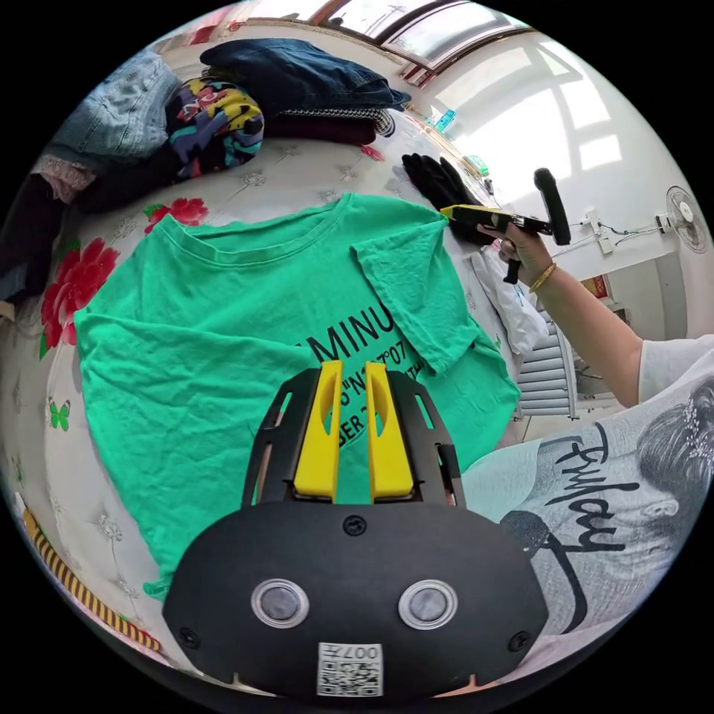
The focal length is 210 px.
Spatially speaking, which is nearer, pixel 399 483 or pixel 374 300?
pixel 399 483

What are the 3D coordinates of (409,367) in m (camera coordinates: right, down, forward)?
(0.068, 0.006, 0.281)

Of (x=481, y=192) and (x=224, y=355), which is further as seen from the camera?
(x=481, y=192)

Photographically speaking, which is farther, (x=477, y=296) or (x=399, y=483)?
(x=477, y=296)

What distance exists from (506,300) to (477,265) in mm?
115

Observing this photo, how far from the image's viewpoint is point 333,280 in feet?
0.802

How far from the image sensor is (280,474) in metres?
0.062

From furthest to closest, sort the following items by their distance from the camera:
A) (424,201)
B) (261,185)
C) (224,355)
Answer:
(424,201) → (261,185) → (224,355)

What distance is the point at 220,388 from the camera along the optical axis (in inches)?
6.44

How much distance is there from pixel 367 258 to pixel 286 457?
10.90 inches

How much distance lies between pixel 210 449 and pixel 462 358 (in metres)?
0.376

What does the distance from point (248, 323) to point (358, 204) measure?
0.823ft

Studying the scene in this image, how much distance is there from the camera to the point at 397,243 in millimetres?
290

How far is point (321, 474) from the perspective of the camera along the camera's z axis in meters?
0.064

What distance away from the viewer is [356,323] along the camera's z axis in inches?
9.90

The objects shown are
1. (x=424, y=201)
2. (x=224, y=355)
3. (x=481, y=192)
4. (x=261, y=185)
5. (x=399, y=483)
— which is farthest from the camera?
(x=481, y=192)

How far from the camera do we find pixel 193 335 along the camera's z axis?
0.149 m

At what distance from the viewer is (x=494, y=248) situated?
0.486m

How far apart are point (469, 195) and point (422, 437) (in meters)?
0.666

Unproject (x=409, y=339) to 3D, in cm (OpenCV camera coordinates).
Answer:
(6.8, -3.3, 27.9)

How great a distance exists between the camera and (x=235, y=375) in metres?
0.171

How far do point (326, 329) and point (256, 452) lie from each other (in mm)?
176

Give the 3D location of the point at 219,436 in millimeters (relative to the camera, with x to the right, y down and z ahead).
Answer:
(-125, 66, 156)
